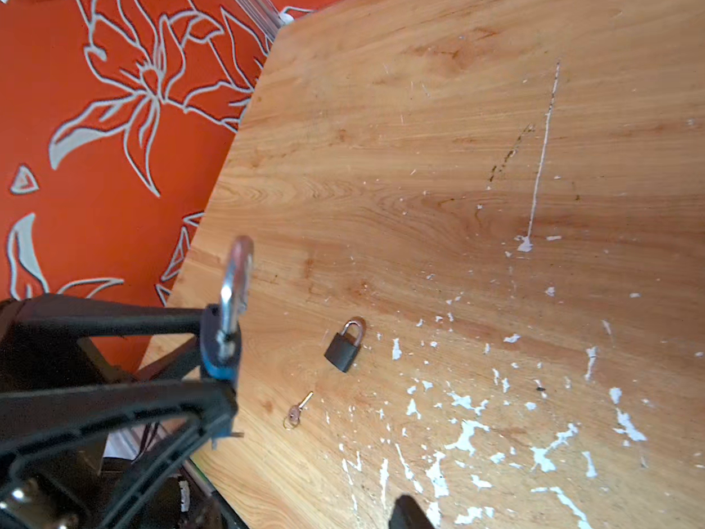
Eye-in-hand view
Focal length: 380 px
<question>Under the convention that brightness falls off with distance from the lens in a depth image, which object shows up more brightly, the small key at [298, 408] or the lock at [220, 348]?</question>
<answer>the lock</answer>
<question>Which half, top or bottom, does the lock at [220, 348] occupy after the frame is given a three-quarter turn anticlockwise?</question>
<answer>top</answer>
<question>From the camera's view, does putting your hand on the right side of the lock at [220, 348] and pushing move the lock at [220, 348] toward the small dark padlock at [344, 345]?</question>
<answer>no</answer>
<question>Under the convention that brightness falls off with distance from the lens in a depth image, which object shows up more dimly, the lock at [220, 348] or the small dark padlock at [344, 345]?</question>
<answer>the small dark padlock</answer>
